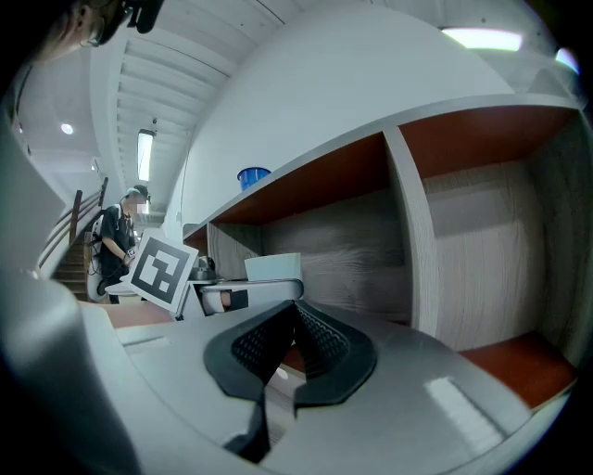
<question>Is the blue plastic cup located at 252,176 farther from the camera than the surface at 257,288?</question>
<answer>yes</answer>
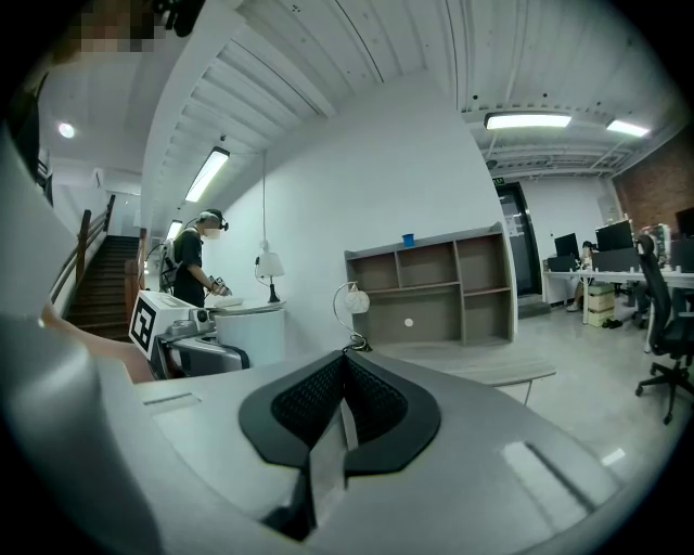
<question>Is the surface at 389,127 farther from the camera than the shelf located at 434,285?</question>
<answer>yes</answer>
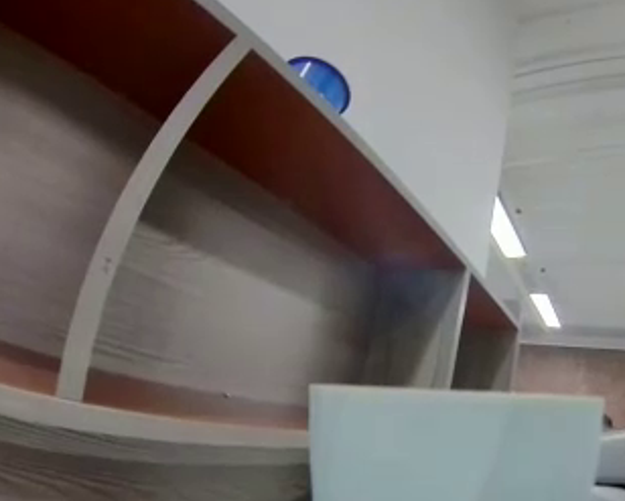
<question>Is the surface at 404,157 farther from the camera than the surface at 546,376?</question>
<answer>no</answer>
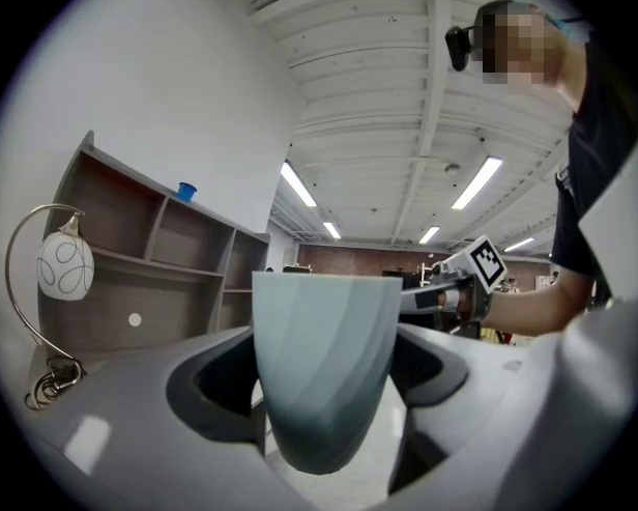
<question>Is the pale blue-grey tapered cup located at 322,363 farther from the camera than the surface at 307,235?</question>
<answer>no</answer>
